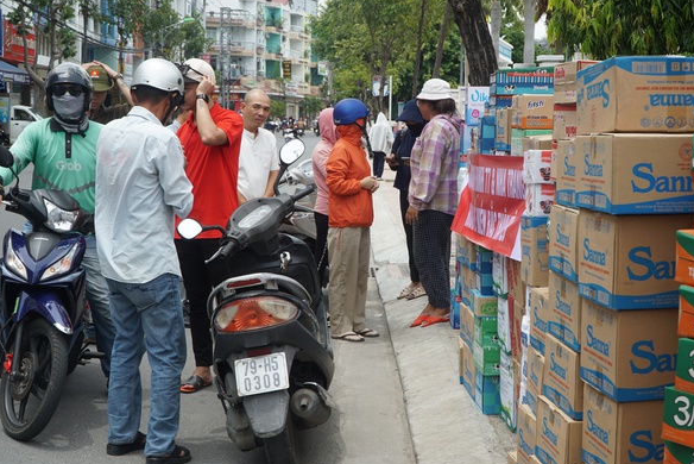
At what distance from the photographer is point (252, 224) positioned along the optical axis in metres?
4.99

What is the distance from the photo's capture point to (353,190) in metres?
7.27

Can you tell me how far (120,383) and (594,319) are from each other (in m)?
2.55

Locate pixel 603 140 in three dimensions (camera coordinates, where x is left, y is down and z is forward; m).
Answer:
(-0.85, -0.30, 3.18)

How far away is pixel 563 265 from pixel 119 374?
2388mm

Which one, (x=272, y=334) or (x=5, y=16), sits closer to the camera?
(x=272, y=334)

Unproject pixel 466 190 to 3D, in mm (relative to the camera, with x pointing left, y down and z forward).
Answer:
(-782, -268, 6308)

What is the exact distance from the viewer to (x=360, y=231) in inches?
293

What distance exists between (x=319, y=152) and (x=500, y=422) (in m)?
3.41

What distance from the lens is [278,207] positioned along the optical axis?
5.14 metres

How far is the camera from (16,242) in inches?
204

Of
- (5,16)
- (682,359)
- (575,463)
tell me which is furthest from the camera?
(5,16)

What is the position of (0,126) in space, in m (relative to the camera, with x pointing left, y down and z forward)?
(10.23, -3.10, 28.60)

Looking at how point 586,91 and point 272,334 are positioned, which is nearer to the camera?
point 586,91

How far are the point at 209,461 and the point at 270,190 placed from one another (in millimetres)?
2653

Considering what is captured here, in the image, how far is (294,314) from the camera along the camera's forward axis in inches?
184

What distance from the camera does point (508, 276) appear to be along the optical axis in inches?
206

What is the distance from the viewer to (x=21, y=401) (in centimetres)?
503

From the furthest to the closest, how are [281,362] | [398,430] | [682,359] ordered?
[398,430] → [281,362] → [682,359]

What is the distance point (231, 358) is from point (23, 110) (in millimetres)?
31324

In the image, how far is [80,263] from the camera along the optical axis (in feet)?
17.3

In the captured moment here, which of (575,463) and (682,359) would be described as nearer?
(682,359)

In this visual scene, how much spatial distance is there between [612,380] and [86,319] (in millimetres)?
3615
